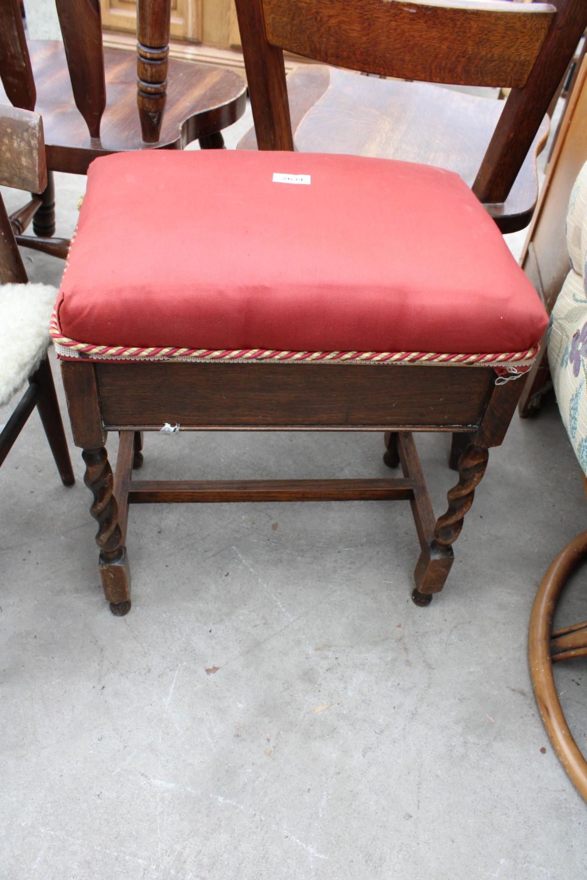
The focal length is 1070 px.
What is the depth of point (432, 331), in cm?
125.5
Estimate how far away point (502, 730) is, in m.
1.50
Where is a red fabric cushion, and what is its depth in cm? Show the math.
Pixel: (290, 256)
Endpoints: (75, 242), (525, 277)
Span in pixels = √((525 - 75)² + (277 - 242)²) = 451 px
Real span ≈ 53.5 cm
Depth = focal length · real span / span in pixels = 1070 · 53.5 / 451 = 126.9 cm
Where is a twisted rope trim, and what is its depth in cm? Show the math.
Pixel: (278, 357)
Endpoints: (56, 347), (528, 361)
Span in pixels = √((528 - 56)² + (361 - 347)²) = 472 px
Real span ≈ 56.0 cm
Depth = focal length · real span / span in pixels = 1070 · 56.0 / 472 = 126.9 cm
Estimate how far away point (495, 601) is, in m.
1.67
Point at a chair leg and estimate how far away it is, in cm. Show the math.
Pixel: (108, 530)
Endpoints: (94, 450), (120, 615)
Span in pixels = √((120 - 94)² + (615 - 450)²) = 167 px
Real span ≈ 23.5 cm
Depth = focal length · real span / span in pixels = 1070 · 23.5 / 167 = 150.6 cm
